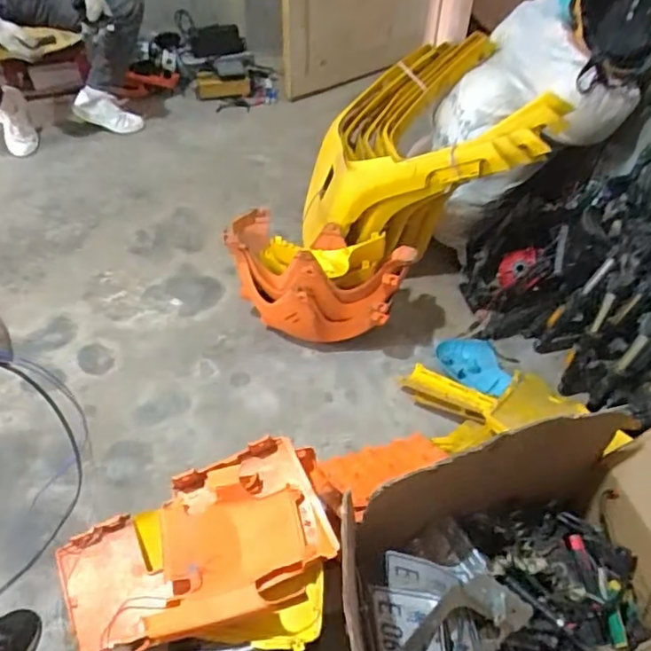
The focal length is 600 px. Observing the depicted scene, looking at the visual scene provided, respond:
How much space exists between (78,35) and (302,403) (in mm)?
1368

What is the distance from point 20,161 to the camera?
211.9 cm

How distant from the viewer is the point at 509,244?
1.658m

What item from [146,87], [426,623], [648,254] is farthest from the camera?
[146,87]

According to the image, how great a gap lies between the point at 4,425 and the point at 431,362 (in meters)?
1.044

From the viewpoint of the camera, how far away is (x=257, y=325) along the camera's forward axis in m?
1.640

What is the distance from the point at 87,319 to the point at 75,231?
14.54 inches

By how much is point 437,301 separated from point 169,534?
98.6cm

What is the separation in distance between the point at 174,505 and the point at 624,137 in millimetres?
1388

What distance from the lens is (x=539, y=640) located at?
921 millimetres

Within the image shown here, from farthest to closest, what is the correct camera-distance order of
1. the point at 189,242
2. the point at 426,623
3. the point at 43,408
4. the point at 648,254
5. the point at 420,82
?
the point at 189,242
the point at 420,82
the point at 43,408
the point at 648,254
the point at 426,623

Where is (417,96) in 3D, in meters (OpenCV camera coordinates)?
(0.253, -0.631, 1.647)

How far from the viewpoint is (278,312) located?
1.503 meters

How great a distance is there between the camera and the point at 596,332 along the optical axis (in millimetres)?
1371

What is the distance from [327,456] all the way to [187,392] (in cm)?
39.0

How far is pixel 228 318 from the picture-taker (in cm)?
164.7

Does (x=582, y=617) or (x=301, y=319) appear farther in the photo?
(x=301, y=319)

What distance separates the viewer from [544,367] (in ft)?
5.264

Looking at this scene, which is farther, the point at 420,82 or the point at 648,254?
the point at 420,82

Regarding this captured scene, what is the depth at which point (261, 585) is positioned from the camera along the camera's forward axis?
36.41 inches

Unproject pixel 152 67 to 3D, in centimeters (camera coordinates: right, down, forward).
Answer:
(-66.0, -98.1, 228.0)

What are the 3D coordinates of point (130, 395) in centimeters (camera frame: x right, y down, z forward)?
(-47.7, 17.0, 146.6)

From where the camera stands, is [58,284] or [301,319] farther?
[58,284]
